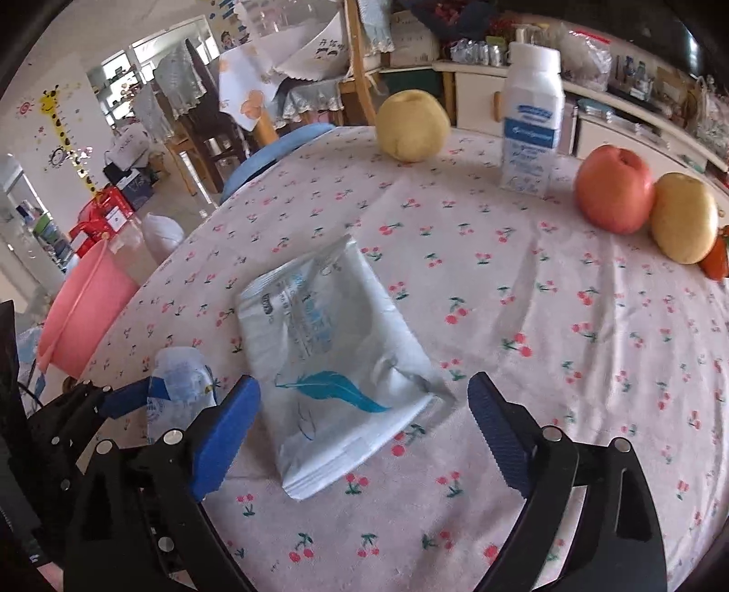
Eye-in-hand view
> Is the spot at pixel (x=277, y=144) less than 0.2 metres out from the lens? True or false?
False
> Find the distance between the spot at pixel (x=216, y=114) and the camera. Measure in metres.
0.976 metres
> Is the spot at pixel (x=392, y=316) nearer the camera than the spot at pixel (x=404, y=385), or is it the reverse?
The spot at pixel (x=404, y=385)
